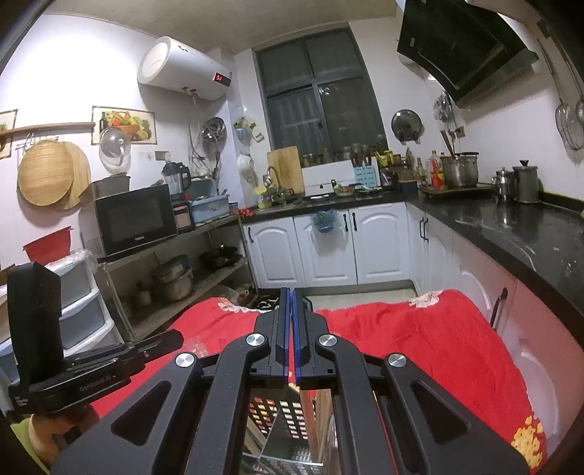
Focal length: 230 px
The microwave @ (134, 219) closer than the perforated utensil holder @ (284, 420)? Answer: No
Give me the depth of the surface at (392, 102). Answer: 1618 millimeters
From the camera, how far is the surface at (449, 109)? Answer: 1177 millimeters
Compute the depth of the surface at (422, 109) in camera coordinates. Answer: 1524 millimeters
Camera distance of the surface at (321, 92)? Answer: 1929 millimeters
